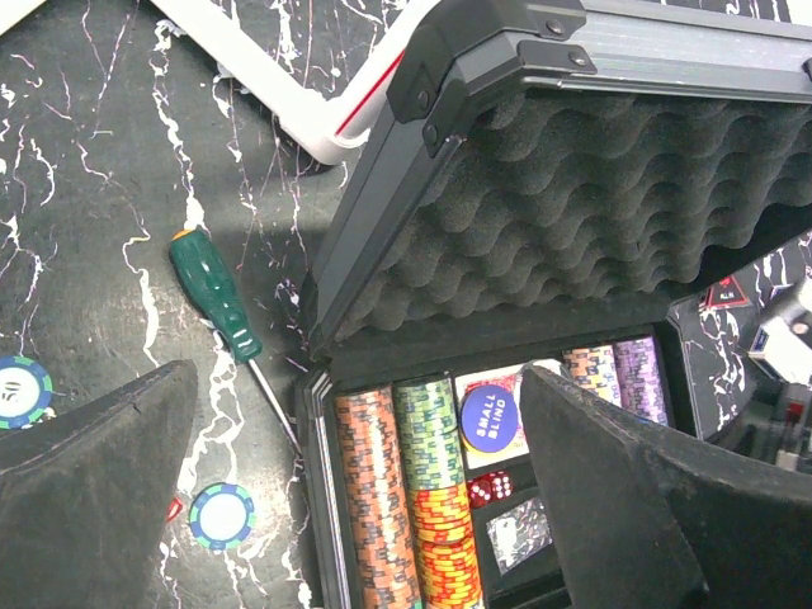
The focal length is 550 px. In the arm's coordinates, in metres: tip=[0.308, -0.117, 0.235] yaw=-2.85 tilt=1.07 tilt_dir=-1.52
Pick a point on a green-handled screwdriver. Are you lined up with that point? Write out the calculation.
Green-handled screwdriver: at (207, 284)
Where the gripper would land if lowered straight down: (221, 381)
Offset right in the image ≈ -0.014 m
Offset up in the image ≈ 0.057 m
Image right, in the arm's axes = (cos(yaw), sin(yaw)) = (cos(-2.85), sin(-2.85)) = (-0.958, -0.287)
Image up, in the arm's axes = (-sin(yaw), cos(yaw)) = (0.287, -0.958)
Move = offset right · image right + offset up · image up = -0.014 · (-0.958, -0.287) + 0.057 · (0.287, -0.958) = (0.030, -0.051) m
New position = tip + move = (0.308, -0.117) + (0.030, -0.051) = (0.338, -0.168) m
Length of the move = √(0.030² + (-0.051)²) = 0.059 m
Lined up (within 0.02 m)? 0.059 ≥ 0.02, so no
